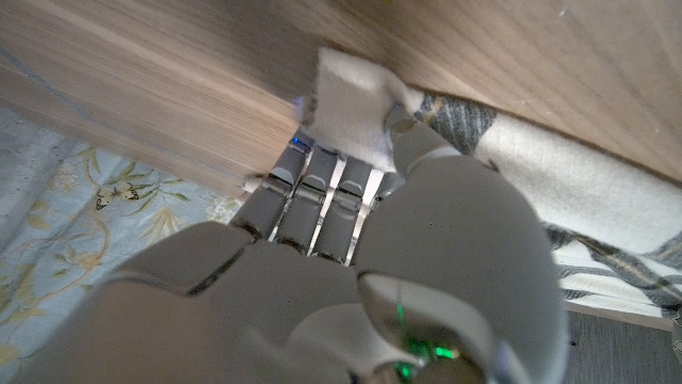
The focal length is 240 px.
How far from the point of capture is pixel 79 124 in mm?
410

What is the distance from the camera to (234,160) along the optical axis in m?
0.337

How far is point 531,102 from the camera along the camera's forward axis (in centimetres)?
11.5

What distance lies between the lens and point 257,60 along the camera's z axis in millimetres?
144

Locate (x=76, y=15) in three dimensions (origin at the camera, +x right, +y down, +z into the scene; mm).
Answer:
(-177, -112, 156)

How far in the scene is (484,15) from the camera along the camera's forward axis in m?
0.088

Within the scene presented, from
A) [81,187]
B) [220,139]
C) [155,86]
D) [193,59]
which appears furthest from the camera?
[81,187]

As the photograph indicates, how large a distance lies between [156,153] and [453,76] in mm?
513

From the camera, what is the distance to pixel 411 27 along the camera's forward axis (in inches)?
3.91

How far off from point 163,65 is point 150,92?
0.064 meters

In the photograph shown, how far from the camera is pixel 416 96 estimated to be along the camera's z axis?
12.2cm

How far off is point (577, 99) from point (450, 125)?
0.052 meters

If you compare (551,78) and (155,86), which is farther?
(155,86)

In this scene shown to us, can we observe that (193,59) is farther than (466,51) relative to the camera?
Yes

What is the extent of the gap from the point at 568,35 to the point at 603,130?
6.2cm

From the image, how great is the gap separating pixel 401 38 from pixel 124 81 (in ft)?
0.849

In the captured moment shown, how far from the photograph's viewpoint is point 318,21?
0.360 ft

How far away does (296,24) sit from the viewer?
0.114 meters

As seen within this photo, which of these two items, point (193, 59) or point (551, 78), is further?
point (193, 59)

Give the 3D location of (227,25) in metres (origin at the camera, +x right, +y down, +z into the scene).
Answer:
(-0.063, -0.087, 0.127)

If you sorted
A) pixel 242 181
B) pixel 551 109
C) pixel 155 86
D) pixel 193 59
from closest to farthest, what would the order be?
pixel 551 109
pixel 193 59
pixel 155 86
pixel 242 181

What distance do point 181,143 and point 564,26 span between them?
15.74 inches

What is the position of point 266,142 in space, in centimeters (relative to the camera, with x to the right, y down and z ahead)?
(-8.2, -5.6, 24.8)
